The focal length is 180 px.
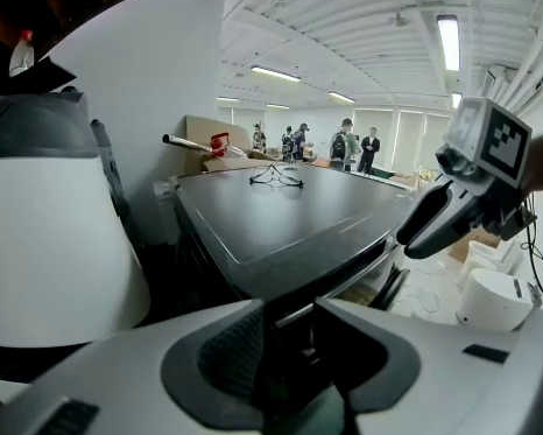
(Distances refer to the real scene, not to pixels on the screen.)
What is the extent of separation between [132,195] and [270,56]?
3588mm

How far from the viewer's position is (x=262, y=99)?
17.265 ft

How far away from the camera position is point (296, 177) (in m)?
0.53

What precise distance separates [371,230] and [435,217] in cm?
9.9

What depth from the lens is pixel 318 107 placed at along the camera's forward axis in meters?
5.30

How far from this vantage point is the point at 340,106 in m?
4.96

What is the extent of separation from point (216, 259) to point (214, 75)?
65.42 inches

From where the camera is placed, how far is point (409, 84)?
267.7 cm

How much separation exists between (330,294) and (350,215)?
169mm

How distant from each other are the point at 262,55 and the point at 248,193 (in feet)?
12.80

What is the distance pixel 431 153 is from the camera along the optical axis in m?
3.91

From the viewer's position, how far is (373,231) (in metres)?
0.23

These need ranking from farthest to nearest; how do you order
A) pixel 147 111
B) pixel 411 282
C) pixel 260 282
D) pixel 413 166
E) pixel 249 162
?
pixel 413 166
pixel 411 282
pixel 147 111
pixel 249 162
pixel 260 282

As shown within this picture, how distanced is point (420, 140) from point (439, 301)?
5.28 metres

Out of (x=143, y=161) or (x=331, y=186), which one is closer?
(x=331, y=186)

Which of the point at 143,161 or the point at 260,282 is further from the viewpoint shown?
the point at 143,161

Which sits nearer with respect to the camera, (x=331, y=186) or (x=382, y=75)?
(x=331, y=186)

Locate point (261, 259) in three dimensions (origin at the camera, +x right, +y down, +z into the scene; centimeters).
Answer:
(-1.1, 4.4, 18.2)

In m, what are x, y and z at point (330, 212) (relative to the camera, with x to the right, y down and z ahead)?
(0.104, -0.008, 0.297)

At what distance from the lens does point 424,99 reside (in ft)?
10.10

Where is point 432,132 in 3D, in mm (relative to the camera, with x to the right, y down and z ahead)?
(4828, -2616, 3696)

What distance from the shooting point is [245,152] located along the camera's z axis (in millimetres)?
1464

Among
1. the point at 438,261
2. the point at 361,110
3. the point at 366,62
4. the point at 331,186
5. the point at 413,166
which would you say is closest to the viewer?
the point at 331,186
